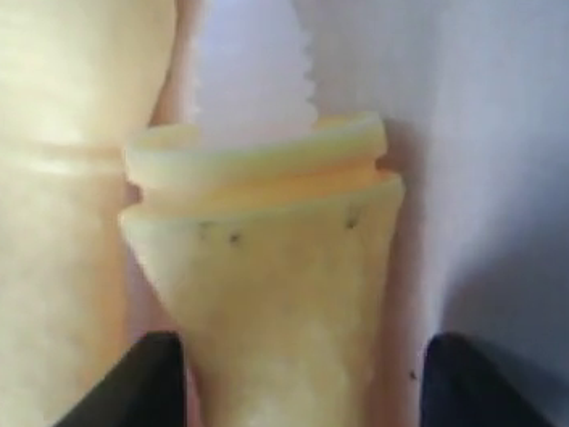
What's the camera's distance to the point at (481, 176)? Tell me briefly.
The camera is separated from the point at (481, 176) by 116 millimetres.

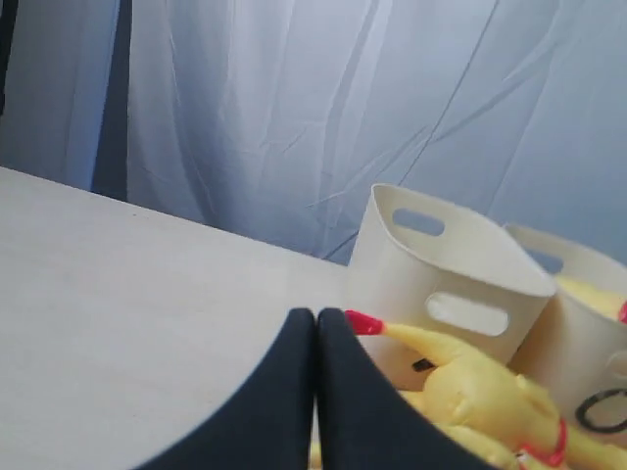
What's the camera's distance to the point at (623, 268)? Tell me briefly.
The camera is separated from the point at (623, 268) by 636 millimetres.

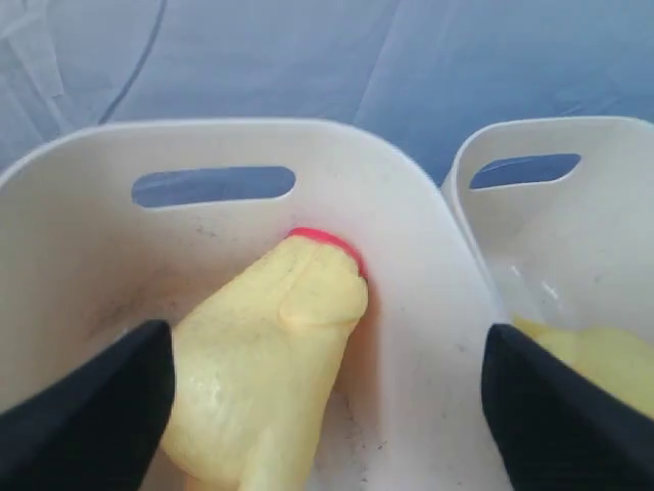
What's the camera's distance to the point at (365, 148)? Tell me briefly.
The camera is separated from the point at (365, 148) by 227 millimetres.

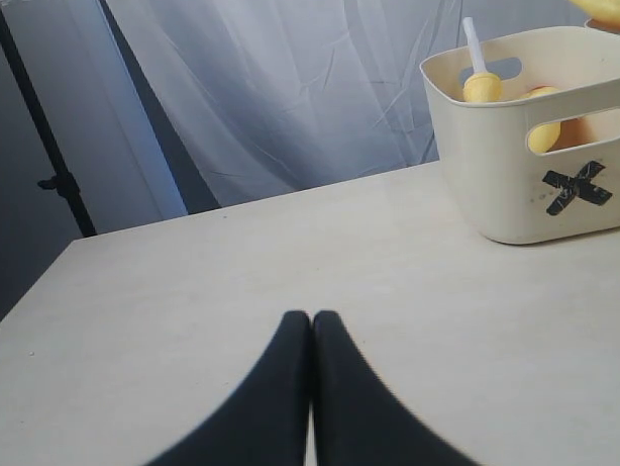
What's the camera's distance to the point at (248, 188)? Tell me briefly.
The camera is separated from the point at (248, 188) by 987 millimetres.

